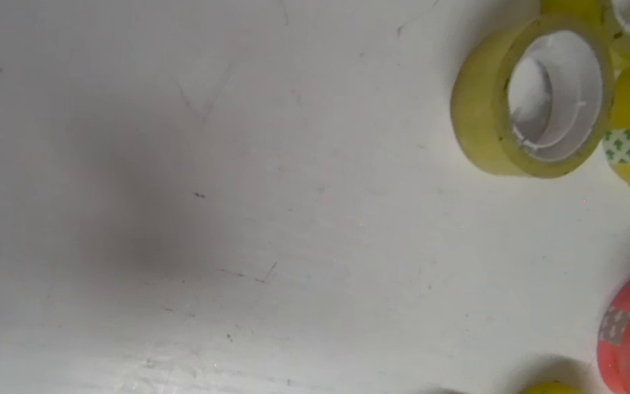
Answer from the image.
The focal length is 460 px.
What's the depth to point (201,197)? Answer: Approximately 13.7 centimeters.
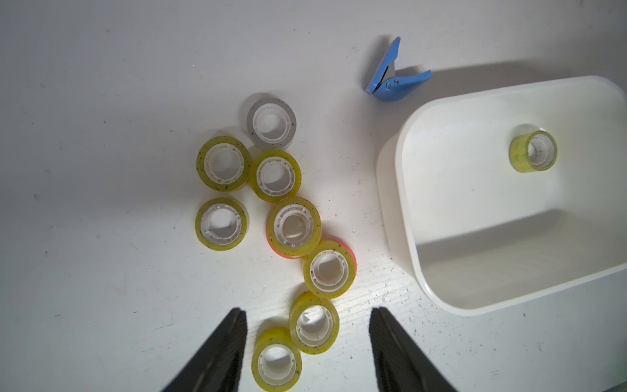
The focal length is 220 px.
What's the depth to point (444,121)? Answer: Approximately 24.8 centimeters.
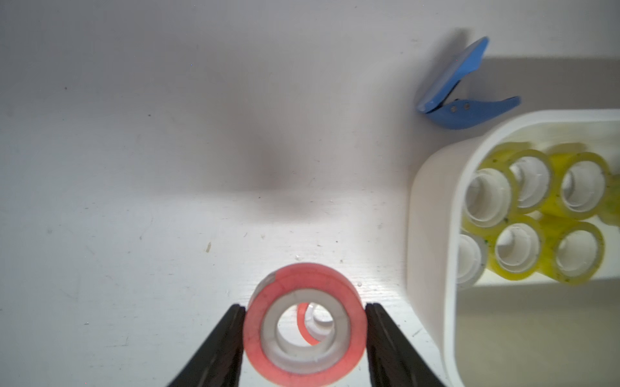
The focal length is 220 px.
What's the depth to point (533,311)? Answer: Approximately 19.2 centimeters.
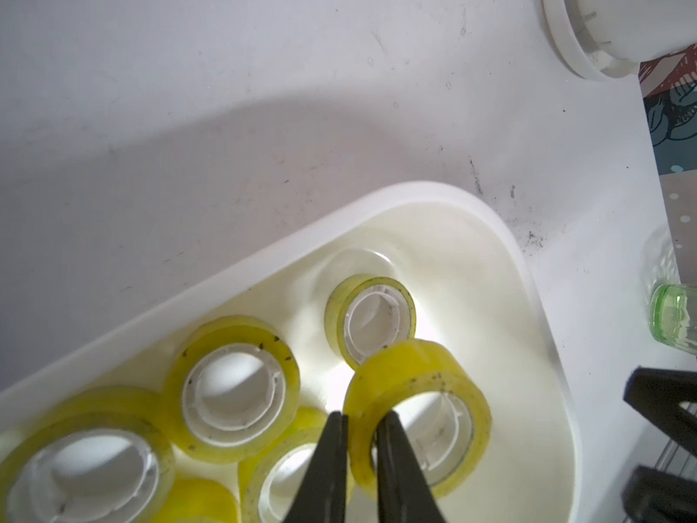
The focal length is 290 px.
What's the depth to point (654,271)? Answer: Approximately 26.4 centimeters.
